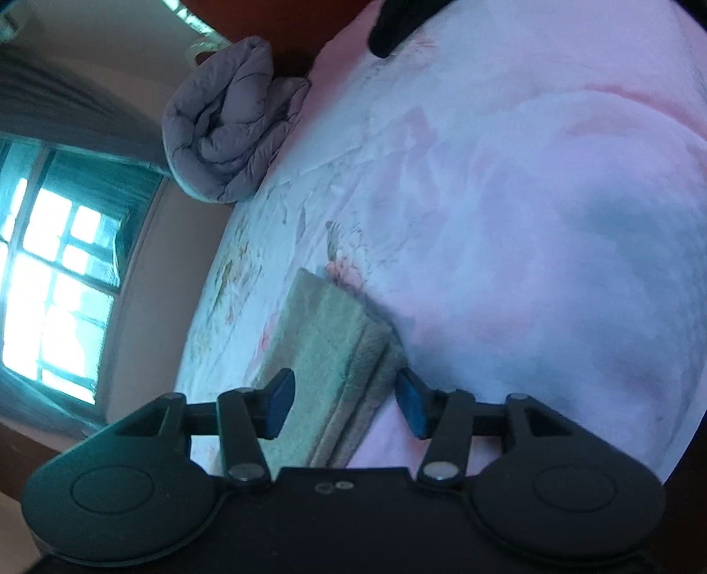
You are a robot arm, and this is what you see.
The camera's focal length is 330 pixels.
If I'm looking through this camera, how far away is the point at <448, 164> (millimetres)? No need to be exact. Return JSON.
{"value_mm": 175}
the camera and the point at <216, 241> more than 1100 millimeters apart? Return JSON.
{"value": true}
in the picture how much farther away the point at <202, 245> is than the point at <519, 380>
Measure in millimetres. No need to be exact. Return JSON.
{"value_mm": 1588}
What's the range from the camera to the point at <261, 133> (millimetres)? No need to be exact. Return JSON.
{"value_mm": 785}
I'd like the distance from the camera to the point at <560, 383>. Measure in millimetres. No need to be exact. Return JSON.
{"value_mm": 88}
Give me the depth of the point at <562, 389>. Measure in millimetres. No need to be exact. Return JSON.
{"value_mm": 87}
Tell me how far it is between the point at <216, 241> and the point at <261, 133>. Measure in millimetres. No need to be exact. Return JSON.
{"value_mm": 1073}
